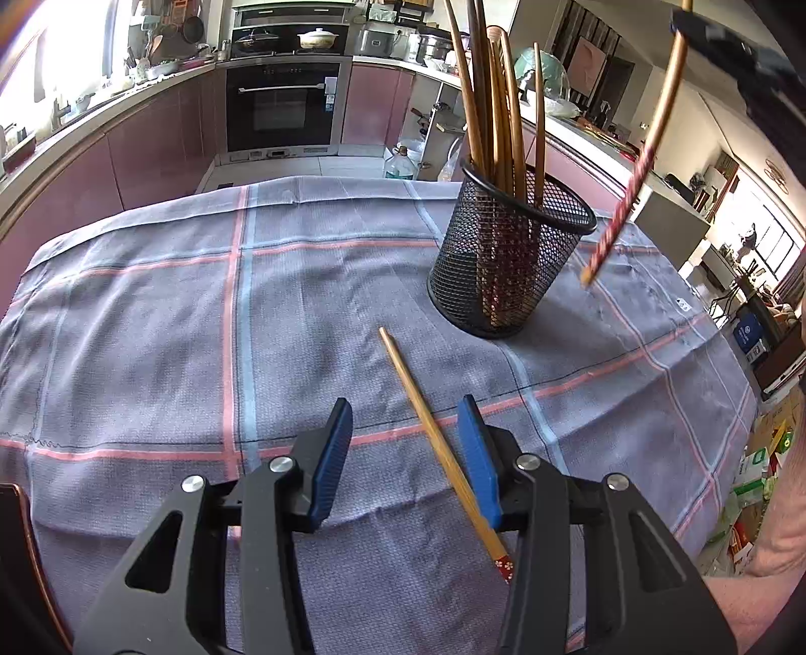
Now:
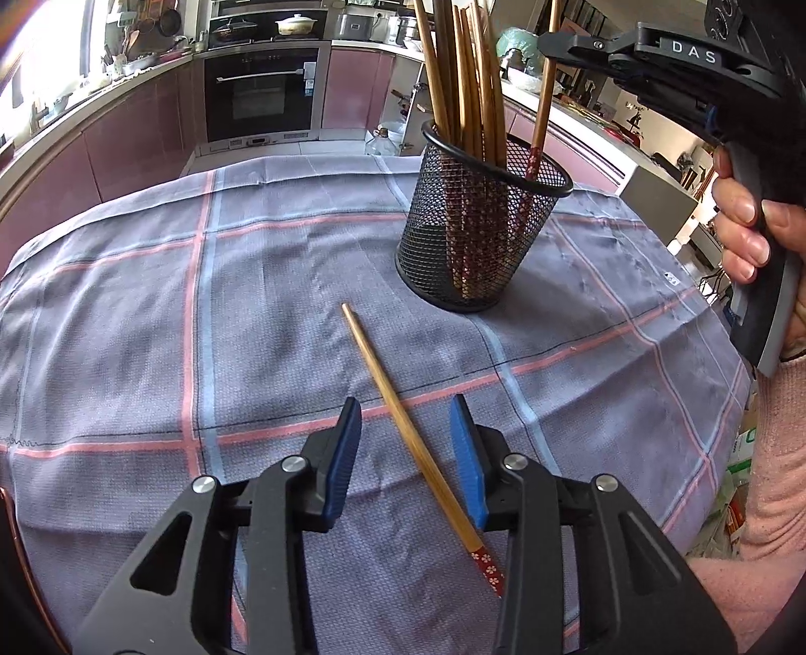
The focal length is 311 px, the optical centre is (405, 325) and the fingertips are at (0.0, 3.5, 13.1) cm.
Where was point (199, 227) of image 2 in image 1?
[234, 243]
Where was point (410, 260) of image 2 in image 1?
[443, 287]
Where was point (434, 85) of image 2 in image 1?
[471, 120]
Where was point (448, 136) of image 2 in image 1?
[483, 171]
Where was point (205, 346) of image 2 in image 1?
[245, 362]
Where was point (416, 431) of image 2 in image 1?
[448, 448]
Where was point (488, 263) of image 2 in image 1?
[516, 293]
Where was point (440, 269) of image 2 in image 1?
[471, 297]
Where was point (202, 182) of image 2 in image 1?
[235, 197]
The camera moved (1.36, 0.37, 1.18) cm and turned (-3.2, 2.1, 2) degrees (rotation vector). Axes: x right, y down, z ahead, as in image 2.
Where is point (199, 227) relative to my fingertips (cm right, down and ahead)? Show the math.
Same point in image 1: (234, 243)
Lens distortion: too large to triangulate
Depth ~ 19.3 cm
Right of the camera ~ -16.0 cm
Down from the camera ~ -7.6 cm
From the fingertips = (right, down, depth) - fingertips = (-16.0, -7.6, 19.3) - (0.0, 3.5, 13.1) = (-16.0, -11.1, 6.2) cm
Would closing now pinch that exact spot? no
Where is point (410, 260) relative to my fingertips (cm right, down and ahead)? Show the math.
Same point in image 1: (443, 287)
Lens distortion: small
Corrected for the turn = (443, 287) rotated by (3.2, -2.1, -2) degrees = (430, 268)
Parallax in x = 430 - 410 = 20 px
Pixels from centre = 430 - 405 = 25 px
Depth = (focal length * move right - pixels from centre * move ahead) / parallax = (311 * 1.36 - 25 * 1.18) / 20 = (422.96 - 29.5) / 20 = 393.46 / 20 = 19.7 cm
Right of the camera = (x - centre x) * depth / focal length = (410 - 405) * 19.7 / 311 = 0.3 cm
Down from the camera = (y - centre y) * depth / focal length = (260 - 325) * 19.7 / 311 = -4.1 cm
From the fingertips = (right, down, depth) - fingertips = (0.3, -4.1, 19.7) - (0.0, 3.5, 13.1) = (0.3, -7.6, 6.6) cm
Would closing now pinch that exact spot? no
